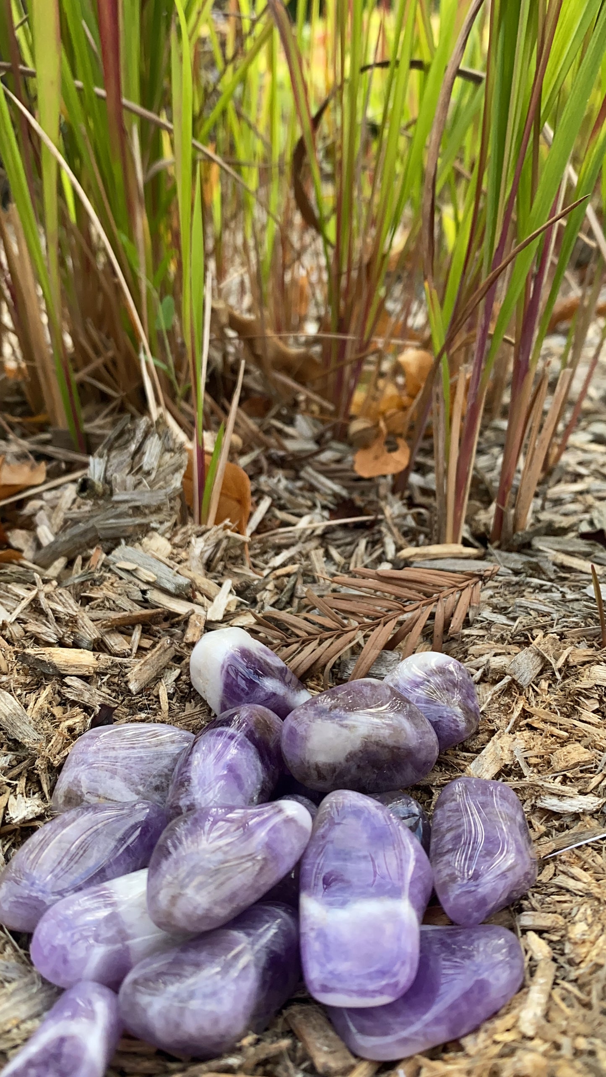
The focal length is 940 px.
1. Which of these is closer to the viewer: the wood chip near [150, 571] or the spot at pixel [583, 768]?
spot at pixel [583, 768]
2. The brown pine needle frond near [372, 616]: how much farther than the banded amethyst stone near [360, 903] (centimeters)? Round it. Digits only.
6
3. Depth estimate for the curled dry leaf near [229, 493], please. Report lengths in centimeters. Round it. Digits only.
23
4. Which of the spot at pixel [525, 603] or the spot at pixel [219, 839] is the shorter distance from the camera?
spot at pixel [219, 839]
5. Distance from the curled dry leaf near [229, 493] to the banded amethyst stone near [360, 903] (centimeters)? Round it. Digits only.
12
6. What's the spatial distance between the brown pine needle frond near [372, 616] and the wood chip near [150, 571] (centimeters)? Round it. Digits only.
5
